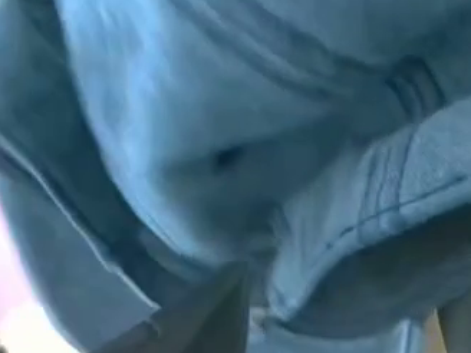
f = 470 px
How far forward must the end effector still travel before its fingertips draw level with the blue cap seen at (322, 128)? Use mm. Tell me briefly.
The blue cap seen at (322, 128): 12 millimeters.
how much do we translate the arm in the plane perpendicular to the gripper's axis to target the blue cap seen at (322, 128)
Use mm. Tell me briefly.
Approximately 6 millimeters to the left and 33 millimeters up.
